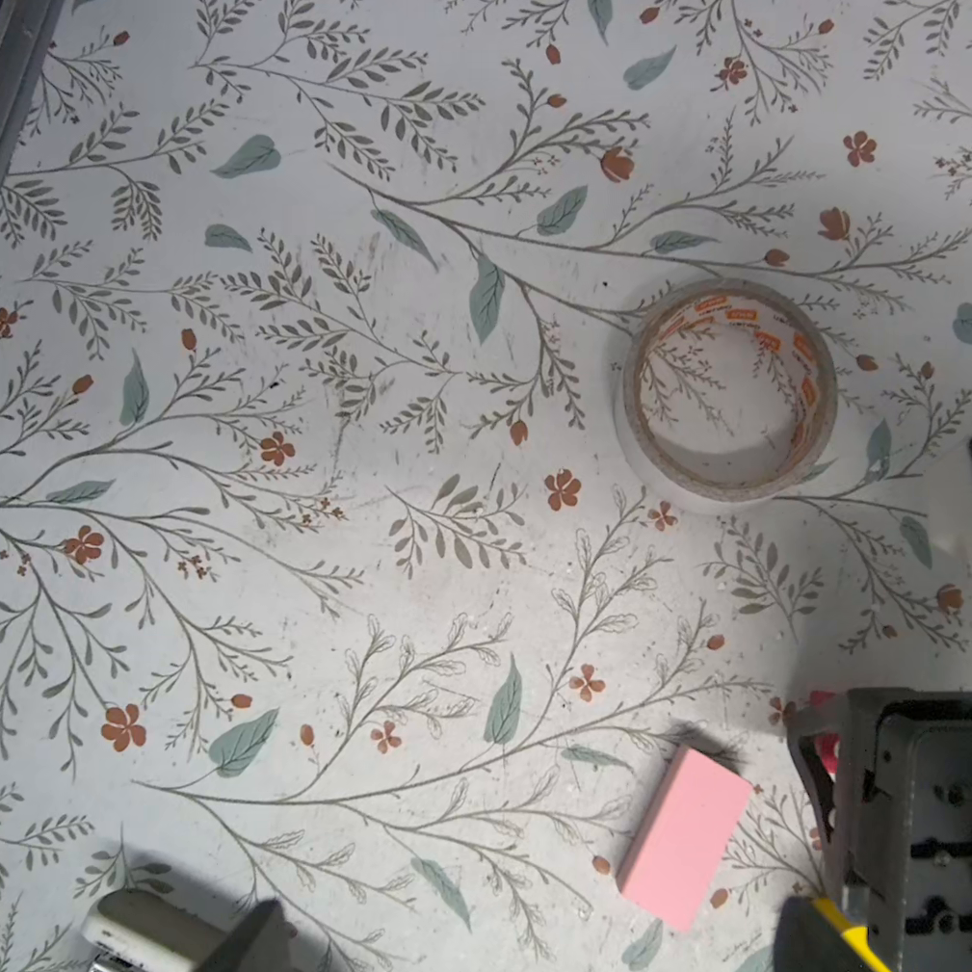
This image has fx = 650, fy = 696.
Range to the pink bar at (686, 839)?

approx. 256 millimeters

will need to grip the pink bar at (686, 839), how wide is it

approx. 33 millimeters

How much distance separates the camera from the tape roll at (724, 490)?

approx. 264 millimeters

